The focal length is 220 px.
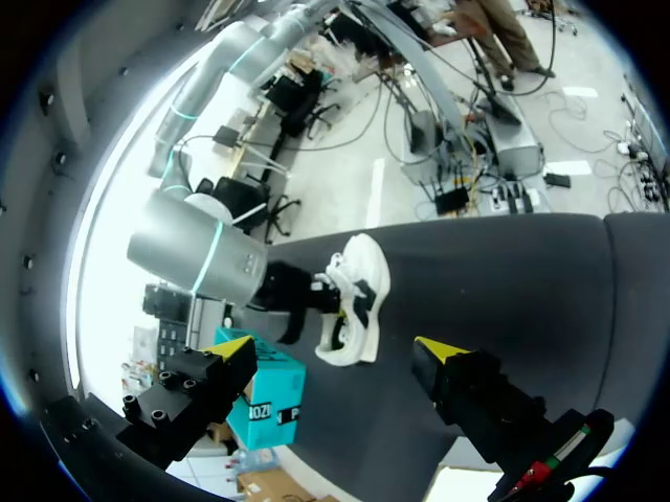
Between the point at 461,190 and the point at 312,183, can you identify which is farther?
the point at 312,183

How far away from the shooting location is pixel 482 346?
289 millimetres

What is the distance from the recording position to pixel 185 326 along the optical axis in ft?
7.13

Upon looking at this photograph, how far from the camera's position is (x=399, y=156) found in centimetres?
158.4

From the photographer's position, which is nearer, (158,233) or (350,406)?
(158,233)

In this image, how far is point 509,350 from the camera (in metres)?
0.25

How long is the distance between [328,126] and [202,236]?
284.6 centimetres

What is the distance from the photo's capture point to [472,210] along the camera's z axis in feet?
3.10

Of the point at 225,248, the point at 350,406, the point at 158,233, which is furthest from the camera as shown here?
the point at 350,406

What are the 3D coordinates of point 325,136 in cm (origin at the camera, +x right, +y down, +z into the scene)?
(-13.7, -155.4, 255.5)

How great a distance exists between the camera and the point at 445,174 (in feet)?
3.47

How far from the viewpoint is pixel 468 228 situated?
36.7cm

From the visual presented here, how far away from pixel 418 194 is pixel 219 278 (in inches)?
49.33

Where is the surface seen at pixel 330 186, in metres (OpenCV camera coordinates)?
(-0.054, -0.693, 2.111)

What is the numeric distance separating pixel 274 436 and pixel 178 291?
240.1 cm

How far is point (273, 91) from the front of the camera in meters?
2.39

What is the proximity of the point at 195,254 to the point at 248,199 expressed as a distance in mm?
2000

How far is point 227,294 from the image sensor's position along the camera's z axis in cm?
24.5

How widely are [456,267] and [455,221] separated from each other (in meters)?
0.10

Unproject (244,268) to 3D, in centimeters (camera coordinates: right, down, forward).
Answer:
(-10.8, 1.4, 24.7)

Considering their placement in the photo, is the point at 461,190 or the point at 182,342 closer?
the point at 461,190

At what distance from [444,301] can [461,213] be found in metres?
0.82

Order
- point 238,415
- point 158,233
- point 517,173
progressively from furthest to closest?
point 517,173, point 238,415, point 158,233
